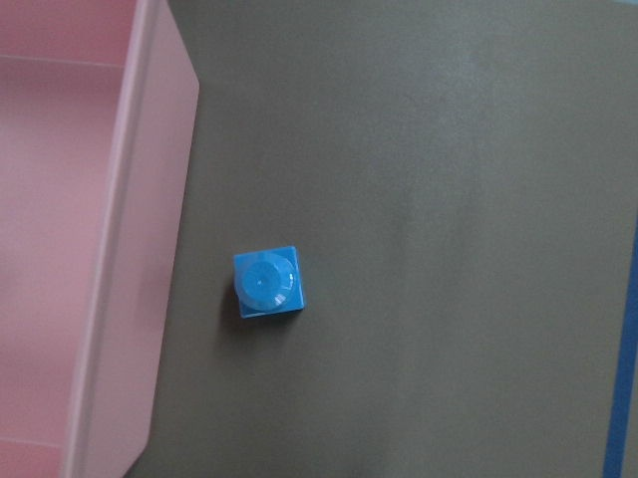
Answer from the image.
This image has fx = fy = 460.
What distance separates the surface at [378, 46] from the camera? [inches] approx. 11.0 in
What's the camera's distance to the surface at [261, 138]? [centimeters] approx. 27.3 cm
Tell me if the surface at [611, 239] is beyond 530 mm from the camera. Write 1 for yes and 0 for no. 0
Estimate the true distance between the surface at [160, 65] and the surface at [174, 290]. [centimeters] approx. 12.2 cm
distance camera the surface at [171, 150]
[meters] approx. 0.237 m
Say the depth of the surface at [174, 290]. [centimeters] approx. 26.3 cm
